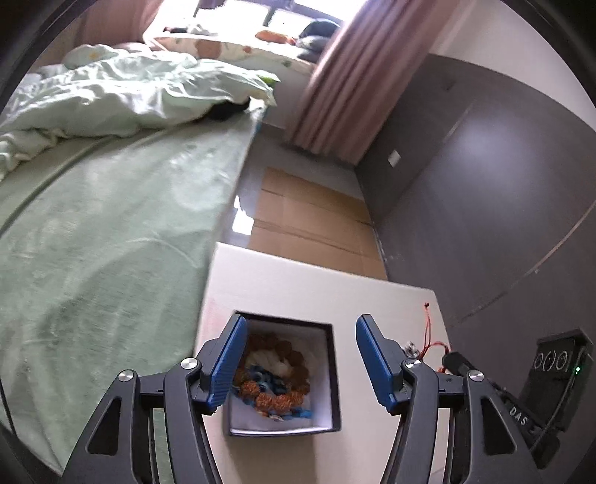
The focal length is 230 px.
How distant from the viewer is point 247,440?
173 mm

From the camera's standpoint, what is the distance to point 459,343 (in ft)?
2.012

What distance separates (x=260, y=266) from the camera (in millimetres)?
310

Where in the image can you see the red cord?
(428, 335)

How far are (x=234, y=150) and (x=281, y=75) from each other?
1.157 metres

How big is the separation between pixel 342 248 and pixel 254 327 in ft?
2.979

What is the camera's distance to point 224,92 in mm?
488

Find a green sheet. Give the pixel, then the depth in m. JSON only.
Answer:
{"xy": [112, 242], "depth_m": 0.228}

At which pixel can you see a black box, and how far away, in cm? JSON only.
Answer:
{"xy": [334, 376], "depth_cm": 20.2}

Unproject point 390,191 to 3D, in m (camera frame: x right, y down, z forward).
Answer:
(0.521, -0.389, 1.206)

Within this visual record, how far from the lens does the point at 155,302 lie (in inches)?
8.63

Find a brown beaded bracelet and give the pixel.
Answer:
(283, 400)

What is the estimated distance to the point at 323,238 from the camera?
1078 mm

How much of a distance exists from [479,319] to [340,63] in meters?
1.462

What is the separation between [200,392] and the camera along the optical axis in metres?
0.065

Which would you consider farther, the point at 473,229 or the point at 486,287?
the point at 473,229

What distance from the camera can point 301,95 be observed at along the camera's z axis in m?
1.262

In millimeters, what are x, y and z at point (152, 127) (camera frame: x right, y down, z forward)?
(-342, -307, 387)

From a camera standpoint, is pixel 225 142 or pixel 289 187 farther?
pixel 289 187

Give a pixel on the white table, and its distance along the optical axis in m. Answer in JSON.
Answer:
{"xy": [298, 283], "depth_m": 0.318}

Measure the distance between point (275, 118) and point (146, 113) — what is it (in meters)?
1.262

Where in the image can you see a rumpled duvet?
[130, 93]

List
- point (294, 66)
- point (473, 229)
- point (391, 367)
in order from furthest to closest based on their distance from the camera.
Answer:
point (294, 66) > point (473, 229) > point (391, 367)
